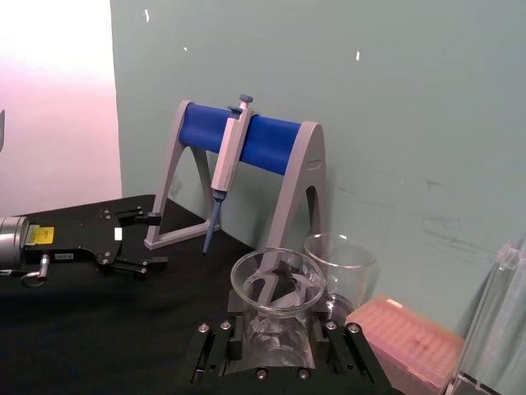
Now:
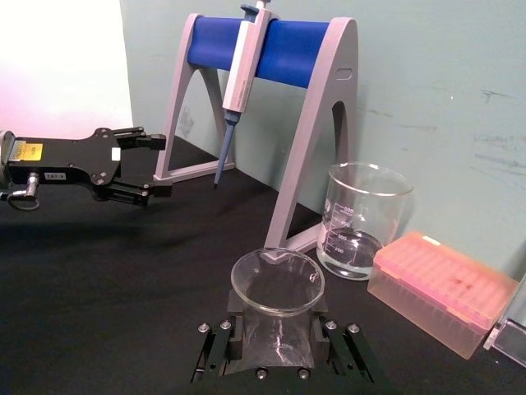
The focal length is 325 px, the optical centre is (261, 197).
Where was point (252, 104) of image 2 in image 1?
[236, 174]
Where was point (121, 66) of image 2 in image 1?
[113, 130]
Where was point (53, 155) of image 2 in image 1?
[63, 238]
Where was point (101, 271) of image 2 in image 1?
[98, 340]
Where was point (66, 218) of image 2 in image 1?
[63, 286]
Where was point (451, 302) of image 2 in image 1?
[411, 362]
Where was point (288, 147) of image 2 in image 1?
[269, 214]
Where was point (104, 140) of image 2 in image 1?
[108, 221]
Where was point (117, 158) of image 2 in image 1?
[120, 237]
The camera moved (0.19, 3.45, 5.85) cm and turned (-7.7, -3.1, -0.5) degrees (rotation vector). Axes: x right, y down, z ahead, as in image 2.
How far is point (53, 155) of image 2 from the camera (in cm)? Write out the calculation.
In image 1: (63, 238)
Lens distortion: small
Corrected for the turn = (63, 238) rotated by (7.7, 3.1, 0.5) degrees = (88, 192)
Shift in y = 192 − 155 = 37 px
Pixels from centre = 192 − 197 = -5 px
Depth = (focal length × move down − pixels from centre × move ahead) / shift = (325 × 3.45 − (-5) × 5.85) / 37 = (1121.25 − (-29.25)) / 37 = 1150.5 / 37 = 31.1 cm
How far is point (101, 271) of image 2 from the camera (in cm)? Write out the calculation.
In image 1: (98, 340)
Lens distortion: small
Corrected for the turn = (98, 340) rotated by (7.7, 3.1, 0.5) degrees = (125, 287)
Shift in x = 125 − 101 = 24 px
Pixels from centre = 125 − 261 = -136 px
Depth = (focal length × move right − pixels from centre × move ahead) / shift = (325 × 0.19 − (-136) × 5.85) / 24 = (61.75 − (-795.6)) / 24 = 857.35 / 24 = 35.7 cm
